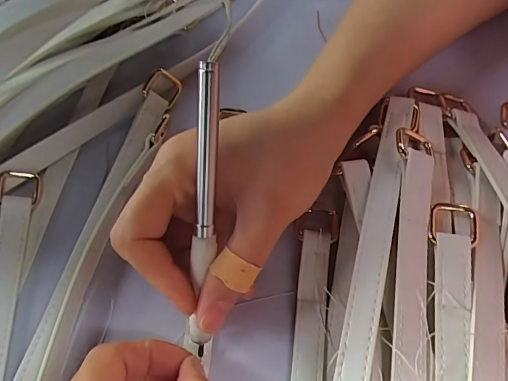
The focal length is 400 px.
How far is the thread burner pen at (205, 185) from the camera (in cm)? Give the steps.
Edges: (208, 62), (201, 345)
Real size across the line of sight ≈ 12.1 cm
Size in pixels = sqrt((208 - 201)^2 + (345 - 62)^2) = 283 px
Distance = focal length * real size / size in pixels = 400 * 12.1 / 283 = 17.1 cm
